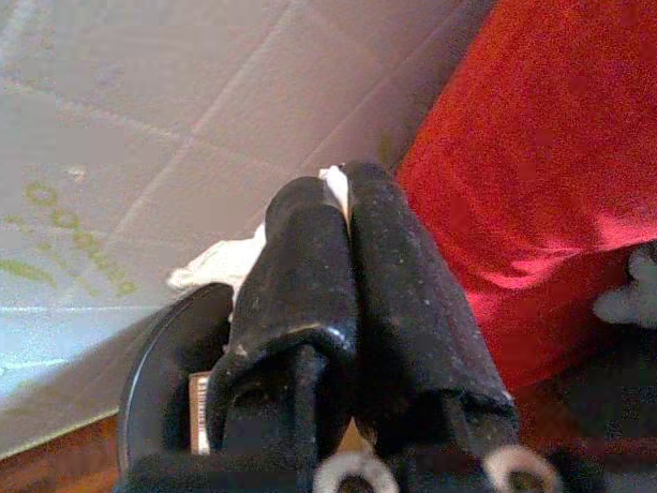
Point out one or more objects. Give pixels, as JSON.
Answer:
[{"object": "tissue", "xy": [218, 266]}]

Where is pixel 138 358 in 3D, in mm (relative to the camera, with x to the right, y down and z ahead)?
(-185, 109, 422)

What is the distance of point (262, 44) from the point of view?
0.709 feet

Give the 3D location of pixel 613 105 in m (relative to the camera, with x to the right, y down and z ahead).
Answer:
(0.107, -0.053, 0.161)

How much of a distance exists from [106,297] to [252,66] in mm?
244

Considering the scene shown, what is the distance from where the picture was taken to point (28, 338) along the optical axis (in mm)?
366

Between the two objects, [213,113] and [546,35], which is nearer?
[546,35]

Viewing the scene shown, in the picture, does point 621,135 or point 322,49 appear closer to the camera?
point 621,135

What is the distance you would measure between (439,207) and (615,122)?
11.3 centimetres

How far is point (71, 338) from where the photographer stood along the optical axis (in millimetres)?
399

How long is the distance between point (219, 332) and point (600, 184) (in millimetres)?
434

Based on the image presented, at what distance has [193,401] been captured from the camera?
1.678 feet

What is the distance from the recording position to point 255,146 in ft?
0.915

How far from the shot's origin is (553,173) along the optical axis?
197 millimetres

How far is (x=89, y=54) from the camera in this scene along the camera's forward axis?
184mm

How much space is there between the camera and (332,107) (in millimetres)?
277

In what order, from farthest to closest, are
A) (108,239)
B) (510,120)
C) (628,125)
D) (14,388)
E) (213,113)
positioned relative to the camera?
1. (14,388)
2. (108,239)
3. (213,113)
4. (510,120)
5. (628,125)

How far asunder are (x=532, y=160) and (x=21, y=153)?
24.6 centimetres
